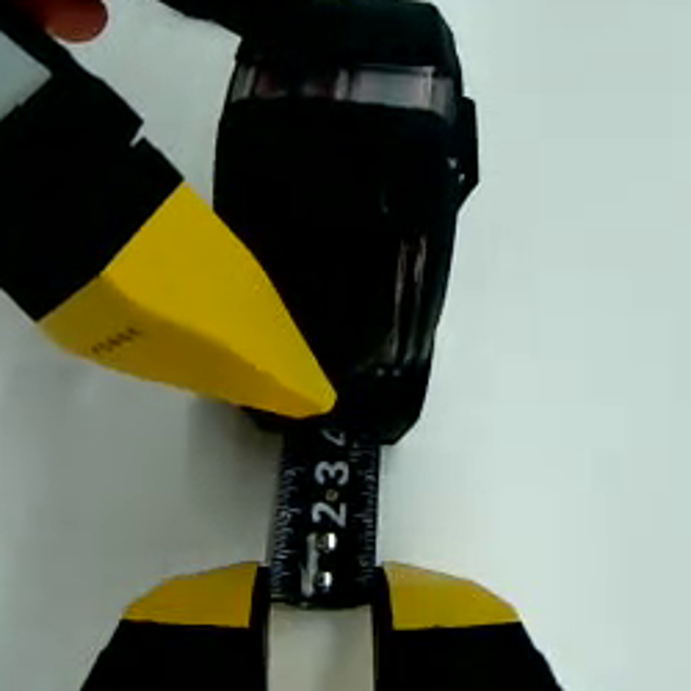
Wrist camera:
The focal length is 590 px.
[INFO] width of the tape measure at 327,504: 0.022 metres
